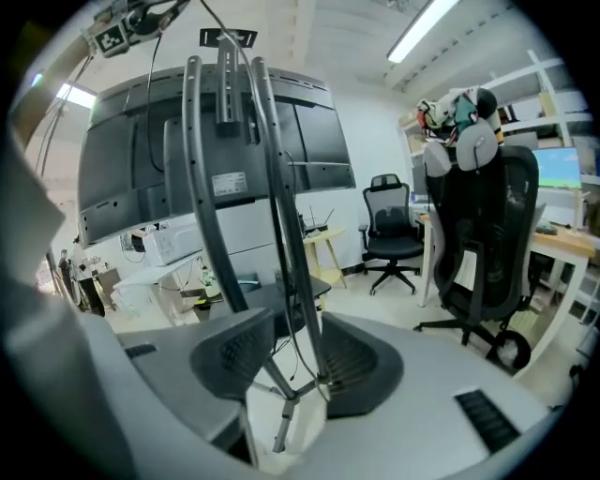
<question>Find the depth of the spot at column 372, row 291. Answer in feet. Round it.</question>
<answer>4 feet</answer>
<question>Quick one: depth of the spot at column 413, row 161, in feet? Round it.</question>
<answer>5 feet</answer>
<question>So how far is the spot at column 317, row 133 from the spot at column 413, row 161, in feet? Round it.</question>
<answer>7 feet</answer>
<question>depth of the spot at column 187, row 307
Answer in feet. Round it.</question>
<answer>5 feet</answer>
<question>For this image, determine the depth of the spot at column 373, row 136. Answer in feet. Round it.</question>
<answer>5 feet</answer>
